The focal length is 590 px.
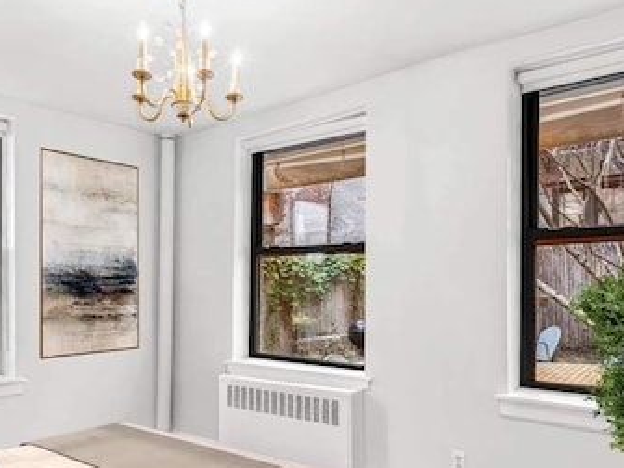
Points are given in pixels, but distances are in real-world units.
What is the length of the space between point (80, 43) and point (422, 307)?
2192 millimetres

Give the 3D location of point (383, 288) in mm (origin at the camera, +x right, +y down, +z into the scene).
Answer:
(395, 320, 3396)

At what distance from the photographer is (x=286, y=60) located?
3194 millimetres

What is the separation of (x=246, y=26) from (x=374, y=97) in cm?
101

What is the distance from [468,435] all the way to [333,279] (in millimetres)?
1262

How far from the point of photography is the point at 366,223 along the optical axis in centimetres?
351

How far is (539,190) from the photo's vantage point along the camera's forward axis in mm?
3125

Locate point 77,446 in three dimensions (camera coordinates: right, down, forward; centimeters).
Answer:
(-99, 89, 234)

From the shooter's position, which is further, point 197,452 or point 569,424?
point 569,424

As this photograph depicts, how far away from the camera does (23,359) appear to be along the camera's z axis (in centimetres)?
348

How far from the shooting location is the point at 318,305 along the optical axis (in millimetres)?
3865

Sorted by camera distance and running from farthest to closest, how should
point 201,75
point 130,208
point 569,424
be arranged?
point 130,208
point 569,424
point 201,75

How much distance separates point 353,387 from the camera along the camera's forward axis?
11.3 feet

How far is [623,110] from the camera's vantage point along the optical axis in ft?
9.75

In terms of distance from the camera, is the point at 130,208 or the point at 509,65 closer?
the point at 509,65

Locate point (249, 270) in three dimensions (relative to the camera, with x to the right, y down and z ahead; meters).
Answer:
(-0.45, 0.26, 4.14)

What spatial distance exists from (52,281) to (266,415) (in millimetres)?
1625

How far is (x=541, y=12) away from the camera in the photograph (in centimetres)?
281

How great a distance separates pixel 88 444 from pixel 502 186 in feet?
7.47

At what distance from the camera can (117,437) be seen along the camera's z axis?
2503 mm

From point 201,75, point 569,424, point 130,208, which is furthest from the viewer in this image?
point 130,208

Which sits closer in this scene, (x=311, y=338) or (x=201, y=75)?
(x=201, y=75)

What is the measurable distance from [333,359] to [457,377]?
2.97ft
